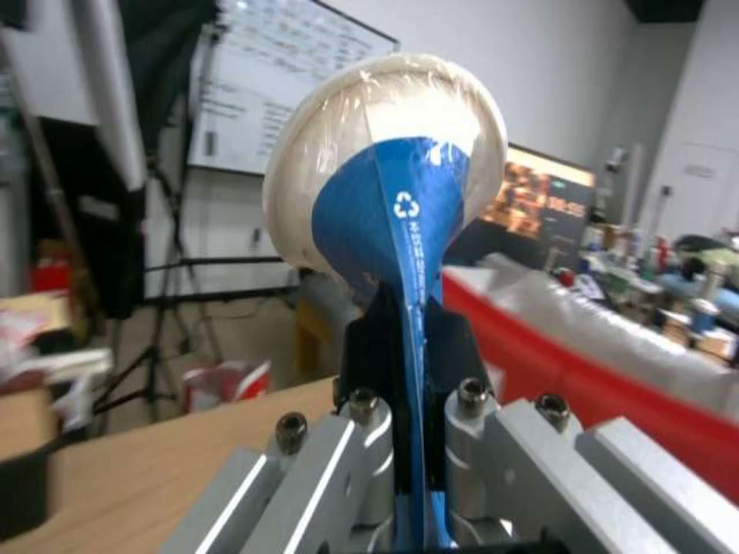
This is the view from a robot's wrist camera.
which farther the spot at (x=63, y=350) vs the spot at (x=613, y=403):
the spot at (x=63, y=350)
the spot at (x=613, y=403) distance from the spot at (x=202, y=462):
1.7 feet
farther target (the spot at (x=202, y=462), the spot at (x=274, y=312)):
the spot at (x=274, y=312)
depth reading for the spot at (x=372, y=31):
8.7 feet
